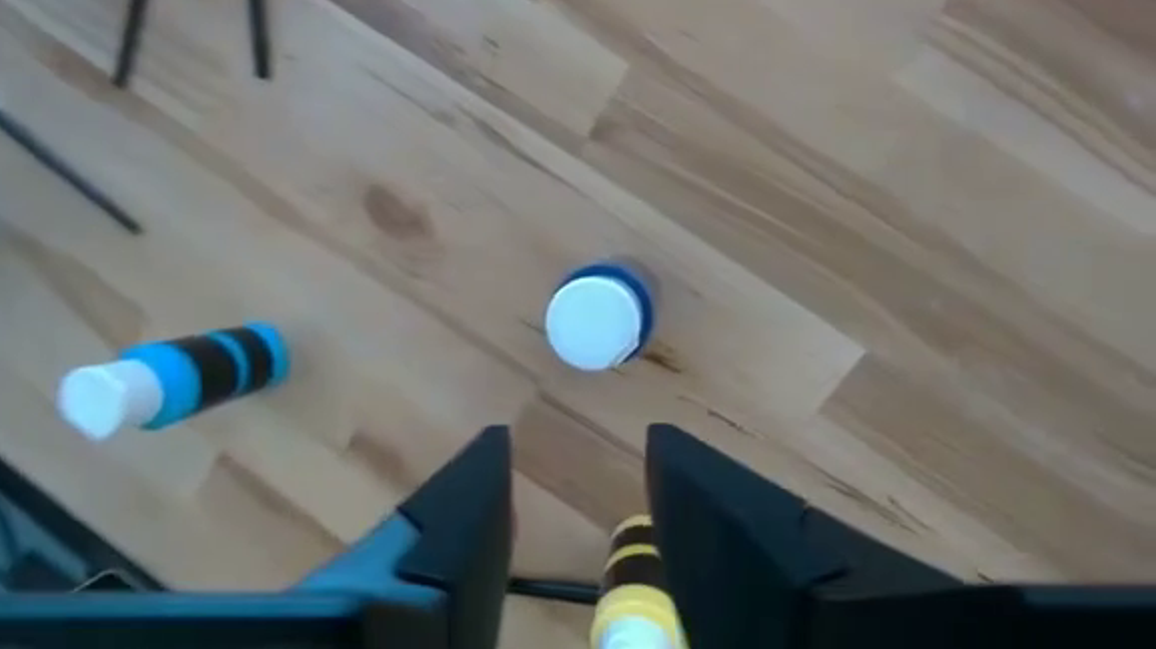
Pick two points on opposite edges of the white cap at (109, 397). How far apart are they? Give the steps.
True size ≈ 2.4 cm
Edges: (97, 365), (121, 426)
Apparent size = sqrt((121 - 97)^2 + (426 - 365)^2) = 66 px
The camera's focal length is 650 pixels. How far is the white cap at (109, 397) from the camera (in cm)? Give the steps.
Distance from the camera = focal length * true size / apparent size = 650 * 2.4 / 66 = 23.6 cm
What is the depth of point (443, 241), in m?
0.296
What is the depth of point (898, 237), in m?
0.255
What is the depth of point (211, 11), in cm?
30.3
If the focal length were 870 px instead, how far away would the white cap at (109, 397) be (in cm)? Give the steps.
Distance from the camera = focal length * true size / apparent size = 870 * 2.4 / 66 = 31.6 cm
